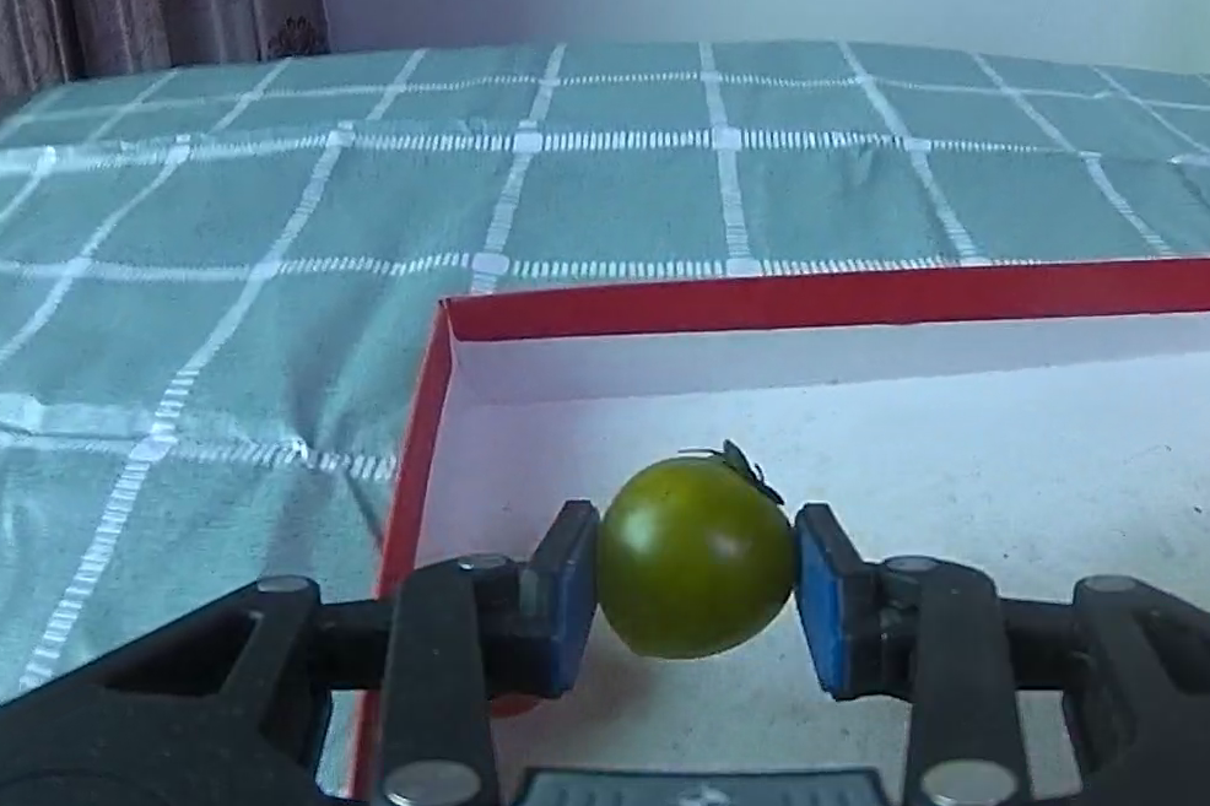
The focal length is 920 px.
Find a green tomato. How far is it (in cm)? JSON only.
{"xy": [697, 551], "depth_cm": 13.3}
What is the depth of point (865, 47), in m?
0.562
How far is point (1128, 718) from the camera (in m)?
0.067
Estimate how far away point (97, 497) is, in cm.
21.0
